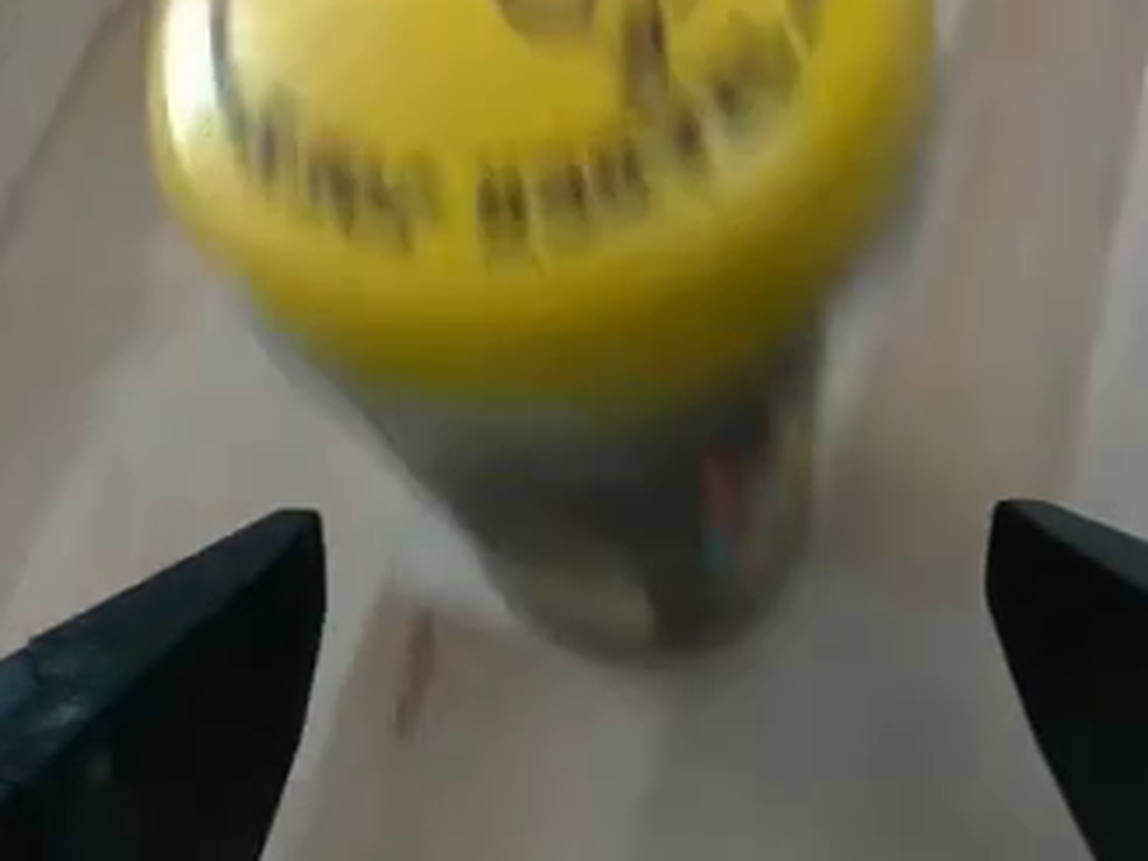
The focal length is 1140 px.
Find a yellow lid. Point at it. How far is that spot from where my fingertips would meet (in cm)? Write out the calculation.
Where the fingertips would meet: at (644, 556), depth ~ 11.0 cm
Yellow lid: at (544, 33), depth ~ 6.0 cm
Ahead = object depth - fingertip depth = 6.0 - 11.0 = -5.0 cm
Right of the fingertips ~ -1.0 cm
Down from the fingertips ~ -3.6 cm
Distance = sqrt(ahead**2 + right**2 + down**2) = sqrt((-5.0)**2 + (-1.0)**2 + (-3.6)**2) = 6.2 cm
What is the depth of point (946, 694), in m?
0.148
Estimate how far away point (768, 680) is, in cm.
15.1
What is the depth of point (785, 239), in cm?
6.1
